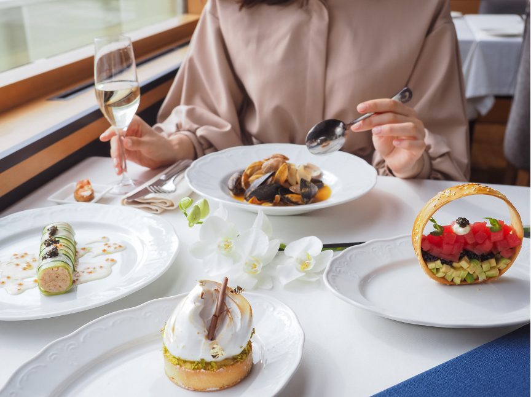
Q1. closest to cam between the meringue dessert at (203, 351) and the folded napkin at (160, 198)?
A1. The meringue dessert

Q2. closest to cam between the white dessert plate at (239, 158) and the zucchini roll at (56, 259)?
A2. The zucchini roll

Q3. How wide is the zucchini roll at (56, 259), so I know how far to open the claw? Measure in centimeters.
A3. 4 centimeters

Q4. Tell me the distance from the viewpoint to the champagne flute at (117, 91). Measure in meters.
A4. 0.96 meters

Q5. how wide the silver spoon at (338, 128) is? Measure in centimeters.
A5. 4 centimeters

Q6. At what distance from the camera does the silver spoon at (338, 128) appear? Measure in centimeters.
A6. 99 centimeters

